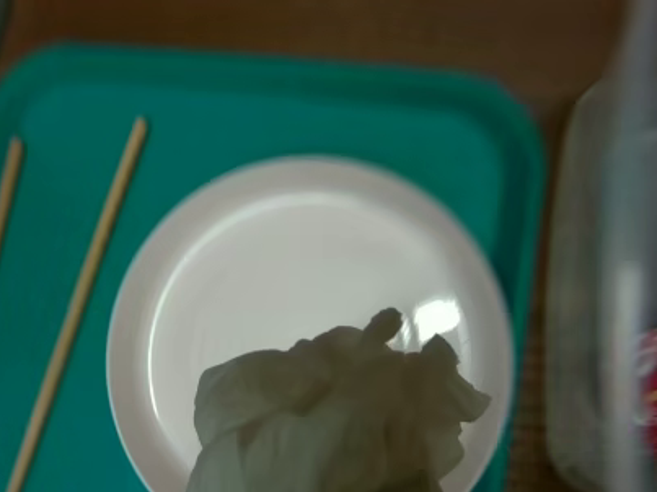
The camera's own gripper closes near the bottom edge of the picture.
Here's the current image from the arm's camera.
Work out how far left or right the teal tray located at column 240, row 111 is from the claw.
Roughly 2.5 cm left for the teal tray.
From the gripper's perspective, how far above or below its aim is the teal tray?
That's 4.0 cm up, gripper frame.
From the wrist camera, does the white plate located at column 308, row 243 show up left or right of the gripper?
It's right for the white plate.
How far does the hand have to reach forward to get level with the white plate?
18.1 cm ahead.
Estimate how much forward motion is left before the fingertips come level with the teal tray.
23.3 cm in the pointing direction.
